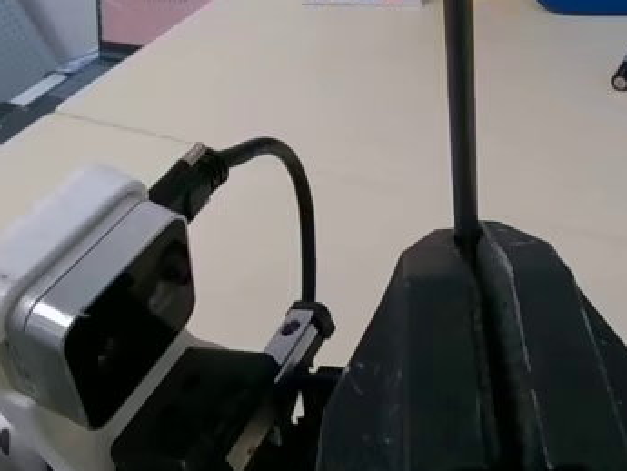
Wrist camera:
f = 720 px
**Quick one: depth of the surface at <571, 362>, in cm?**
6.5cm

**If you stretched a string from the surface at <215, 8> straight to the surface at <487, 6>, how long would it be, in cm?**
36.1cm

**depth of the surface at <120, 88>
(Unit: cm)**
75.2cm

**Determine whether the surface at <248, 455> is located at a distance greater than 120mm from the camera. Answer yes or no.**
yes

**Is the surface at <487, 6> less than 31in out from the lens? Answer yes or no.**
yes

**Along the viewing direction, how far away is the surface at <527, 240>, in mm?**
83mm

